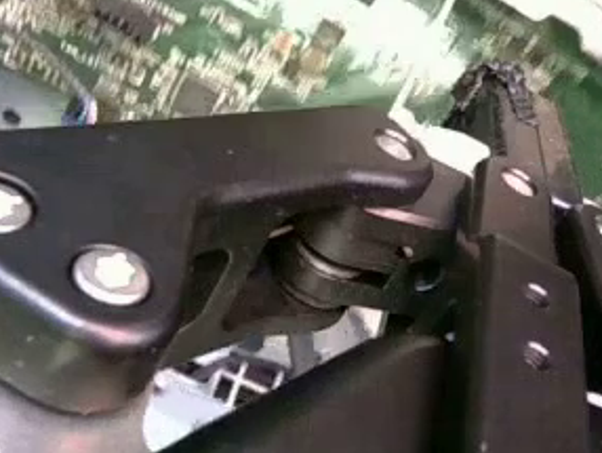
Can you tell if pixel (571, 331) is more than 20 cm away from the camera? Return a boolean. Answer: False
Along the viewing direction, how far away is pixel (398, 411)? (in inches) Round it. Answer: About 3 in
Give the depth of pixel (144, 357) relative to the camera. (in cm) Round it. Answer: About 7 cm
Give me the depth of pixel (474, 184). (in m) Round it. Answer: About 0.12 m
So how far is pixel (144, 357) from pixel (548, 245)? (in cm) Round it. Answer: About 6 cm
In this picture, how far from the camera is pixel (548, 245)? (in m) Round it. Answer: About 0.11 m
